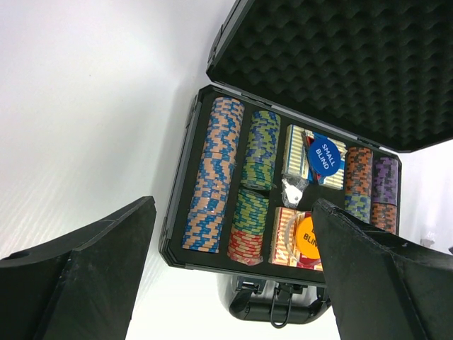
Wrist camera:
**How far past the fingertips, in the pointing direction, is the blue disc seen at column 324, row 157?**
It's 155mm.

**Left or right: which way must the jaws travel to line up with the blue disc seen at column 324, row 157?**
That's right.

